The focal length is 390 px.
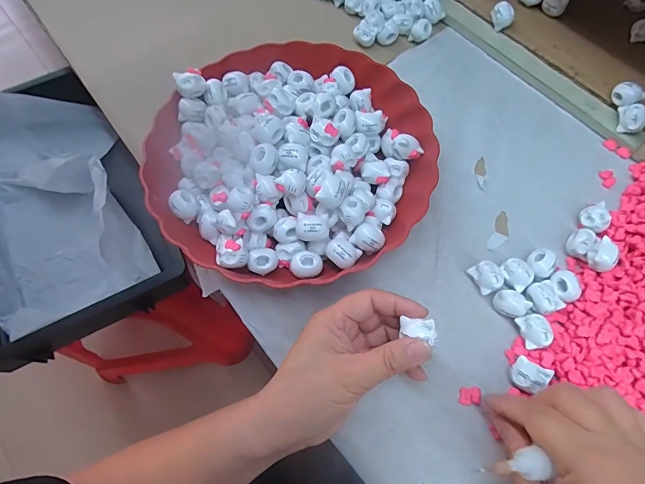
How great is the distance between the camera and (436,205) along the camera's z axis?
13.95 inches

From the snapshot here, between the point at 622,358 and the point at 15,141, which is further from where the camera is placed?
the point at 15,141

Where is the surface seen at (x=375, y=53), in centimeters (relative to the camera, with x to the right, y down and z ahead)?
(6.1, -21.8, 45.0)

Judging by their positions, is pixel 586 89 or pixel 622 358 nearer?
pixel 622 358

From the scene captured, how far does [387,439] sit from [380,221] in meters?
0.17

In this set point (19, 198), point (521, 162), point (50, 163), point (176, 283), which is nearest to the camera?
point (521, 162)

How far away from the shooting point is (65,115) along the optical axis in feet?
2.39

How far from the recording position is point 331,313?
10.43 inches

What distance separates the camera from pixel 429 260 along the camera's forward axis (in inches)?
13.16

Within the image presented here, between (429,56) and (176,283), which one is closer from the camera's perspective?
(429,56)

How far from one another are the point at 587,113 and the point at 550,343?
245 mm

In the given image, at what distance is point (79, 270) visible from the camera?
61.9cm

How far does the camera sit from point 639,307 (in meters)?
0.29

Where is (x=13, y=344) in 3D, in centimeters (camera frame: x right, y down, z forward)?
(-38.9, 13.0, 49.7)

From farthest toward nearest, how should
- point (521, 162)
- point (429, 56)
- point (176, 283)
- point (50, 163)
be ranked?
1. point (50, 163)
2. point (176, 283)
3. point (429, 56)
4. point (521, 162)

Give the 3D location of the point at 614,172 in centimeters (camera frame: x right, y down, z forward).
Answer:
(27.8, -6.6, 36.6)

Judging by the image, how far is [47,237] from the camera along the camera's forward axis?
25.65 inches

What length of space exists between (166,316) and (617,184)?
838 millimetres

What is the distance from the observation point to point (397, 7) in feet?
1.47

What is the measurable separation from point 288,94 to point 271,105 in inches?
0.76

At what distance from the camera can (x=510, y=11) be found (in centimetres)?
41.5

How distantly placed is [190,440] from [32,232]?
0.57 m

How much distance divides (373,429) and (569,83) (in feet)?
1.28
